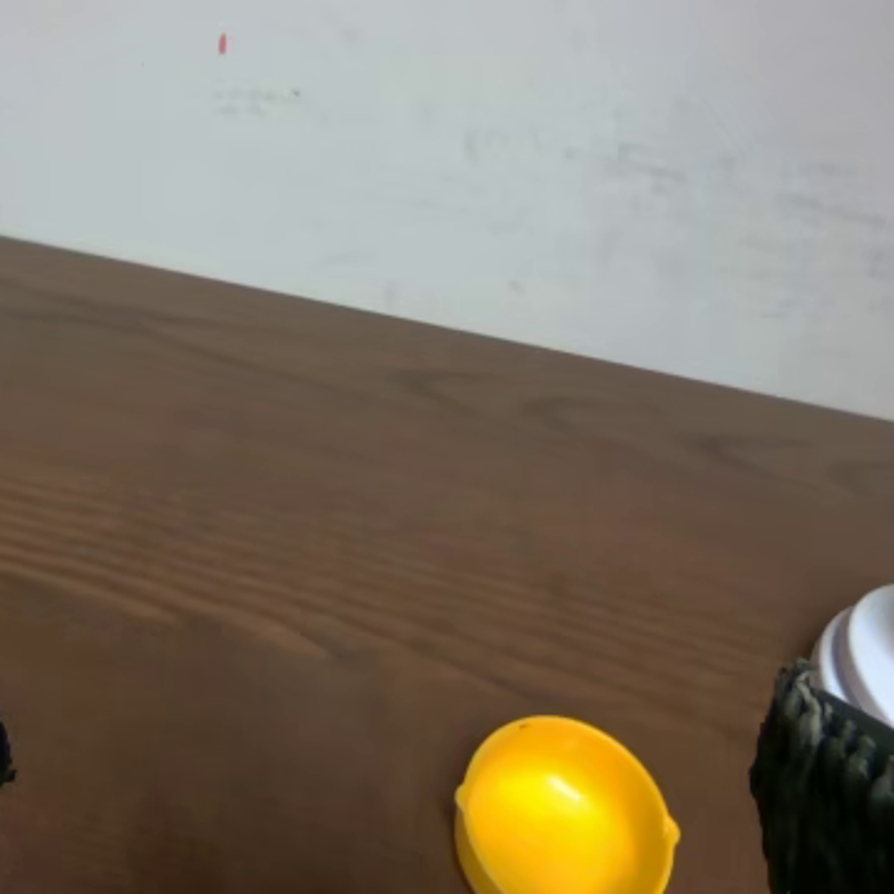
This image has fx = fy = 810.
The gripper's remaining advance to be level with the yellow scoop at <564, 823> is 4.4 inches.
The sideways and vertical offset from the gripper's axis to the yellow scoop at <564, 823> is 2.3 inches to the right and 6.0 inches down.
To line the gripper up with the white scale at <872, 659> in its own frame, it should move 7.4 inches to the right and 5.3 inches down.
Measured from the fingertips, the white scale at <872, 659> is 11.3 inches away.
